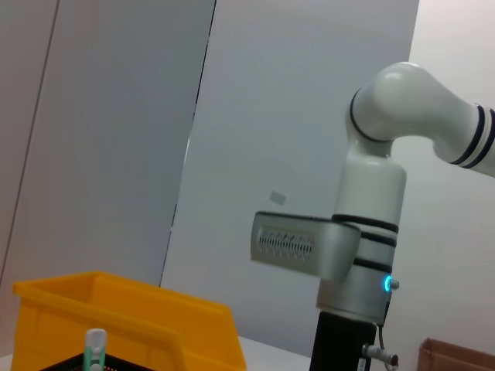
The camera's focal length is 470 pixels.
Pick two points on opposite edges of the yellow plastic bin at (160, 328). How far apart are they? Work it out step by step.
Physical size: about 22.1 cm
Opposite edges: (18, 321), (233, 321)
Size in the image = 233 - 18 = 215 px
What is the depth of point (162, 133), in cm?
85.6
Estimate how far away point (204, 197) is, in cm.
95.3
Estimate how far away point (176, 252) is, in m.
0.96
